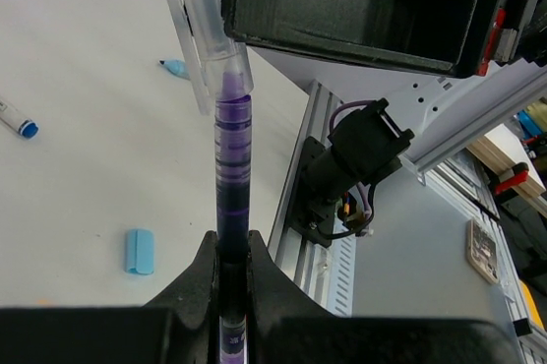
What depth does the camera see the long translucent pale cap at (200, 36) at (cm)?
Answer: From where the picture was taken, the long translucent pale cap at (200, 36) is about 9 cm away.
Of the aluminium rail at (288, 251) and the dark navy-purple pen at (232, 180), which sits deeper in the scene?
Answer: From the camera's viewpoint, the farther of the aluminium rail at (288, 251) and the dark navy-purple pen at (232, 180) is the aluminium rail.
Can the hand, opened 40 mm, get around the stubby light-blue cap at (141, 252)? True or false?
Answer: true
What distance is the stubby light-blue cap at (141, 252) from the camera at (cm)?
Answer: From the lens, the stubby light-blue cap at (141, 252) is about 33 cm away.
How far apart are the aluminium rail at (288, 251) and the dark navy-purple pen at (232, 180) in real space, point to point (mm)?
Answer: The direct distance between the aluminium rail at (288, 251) and the dark navy-purple pen at (232, 180) works out to 364 mm.
